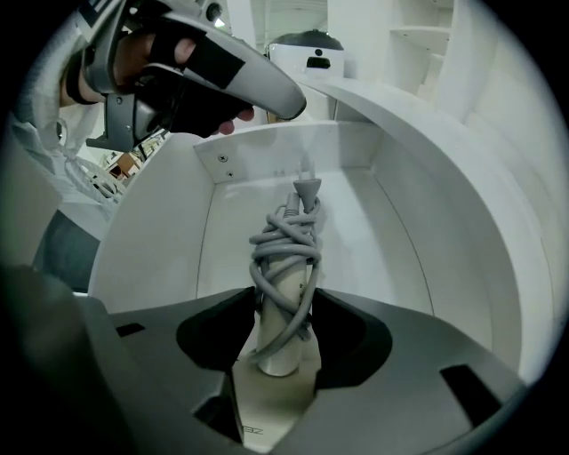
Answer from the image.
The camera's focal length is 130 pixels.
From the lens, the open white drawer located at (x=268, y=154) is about 0.185 m away.
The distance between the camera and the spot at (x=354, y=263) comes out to 0.141 m.
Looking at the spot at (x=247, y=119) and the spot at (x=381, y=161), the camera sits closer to the spot at (x=247, y=119).
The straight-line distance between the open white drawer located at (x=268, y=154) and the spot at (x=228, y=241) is 0.137 m.
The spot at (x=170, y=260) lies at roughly 0.104 m from the camera.
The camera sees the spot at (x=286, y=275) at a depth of 0.085 m.
